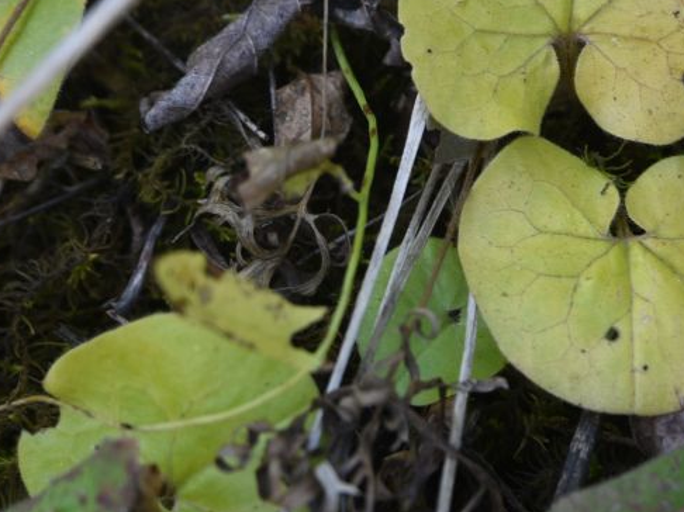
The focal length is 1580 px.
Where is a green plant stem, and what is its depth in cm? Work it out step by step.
Position in the image: (361, 197)
Edge pixels: (324, 355), (339, 41)
Apparent span = sqrt((339 - 324)^2 + (355 - 41)^2) = 314 px
Real span ≈ 3.2 cm
Distance from the camera = focal length * real span / apparent span = 1580 * 3.2 / 314 = 16.1 cm
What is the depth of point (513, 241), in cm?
16.0
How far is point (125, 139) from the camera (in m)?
0.186
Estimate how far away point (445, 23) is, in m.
0.164
